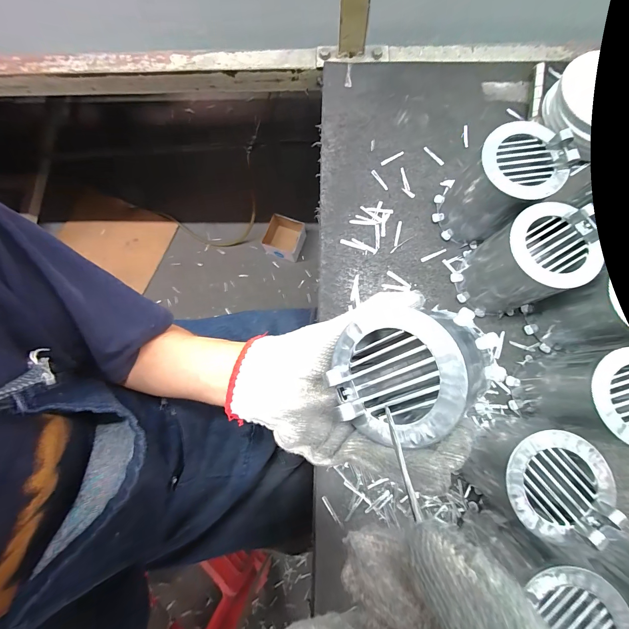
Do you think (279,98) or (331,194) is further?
(279,98)

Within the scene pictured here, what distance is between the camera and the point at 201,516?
385 millimetres

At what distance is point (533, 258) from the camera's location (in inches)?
11.20

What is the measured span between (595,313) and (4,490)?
49.9cm

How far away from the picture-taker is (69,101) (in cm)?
142.6

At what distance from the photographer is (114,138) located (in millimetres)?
1346

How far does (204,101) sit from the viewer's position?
1.355 m

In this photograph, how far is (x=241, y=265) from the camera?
1.237 meters

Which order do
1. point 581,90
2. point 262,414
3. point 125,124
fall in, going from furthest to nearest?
point 125,124 > point 581,90 > point 262,414

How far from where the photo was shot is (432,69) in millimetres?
453

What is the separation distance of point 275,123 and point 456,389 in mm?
1287

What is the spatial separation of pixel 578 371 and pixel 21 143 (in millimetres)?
2015

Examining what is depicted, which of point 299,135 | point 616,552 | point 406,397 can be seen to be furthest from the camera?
point 299,135

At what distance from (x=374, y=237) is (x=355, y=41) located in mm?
305

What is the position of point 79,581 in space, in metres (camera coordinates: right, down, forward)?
(-0.159, 0.180, 0.200)

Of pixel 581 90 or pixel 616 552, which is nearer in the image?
pixel 616 552

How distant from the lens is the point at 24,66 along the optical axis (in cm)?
48.7

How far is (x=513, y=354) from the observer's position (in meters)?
0.375

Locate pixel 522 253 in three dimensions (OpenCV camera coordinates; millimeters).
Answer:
(200, -59, 286)

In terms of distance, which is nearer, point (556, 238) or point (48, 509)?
point (48, 509)

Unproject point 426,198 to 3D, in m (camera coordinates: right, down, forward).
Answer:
(0.159, -0.164, 0.419)

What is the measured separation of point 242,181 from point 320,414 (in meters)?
1.253

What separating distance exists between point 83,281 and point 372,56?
0.515m
